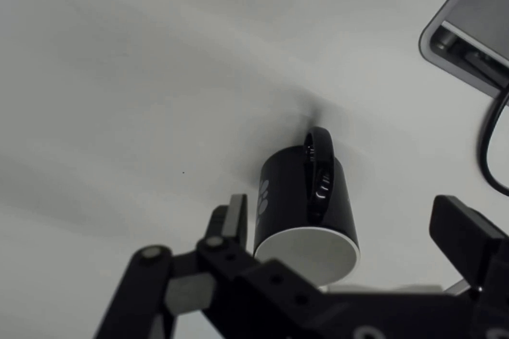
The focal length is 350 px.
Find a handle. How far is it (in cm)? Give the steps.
Location: (319, 163)
Edge pixels: (318, 127), (320, 218)
Size in the image = √((320 - 318)² + (218 - 127)²) = 91 px
Physical size ≈ 7.0 cm
Distance from the camera = focal length · physical size / size in the image = 350 · 7.0 / 91 = 26.9 cm
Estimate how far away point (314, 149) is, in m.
0.259
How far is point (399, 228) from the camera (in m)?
0.408
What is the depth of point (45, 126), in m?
0.324
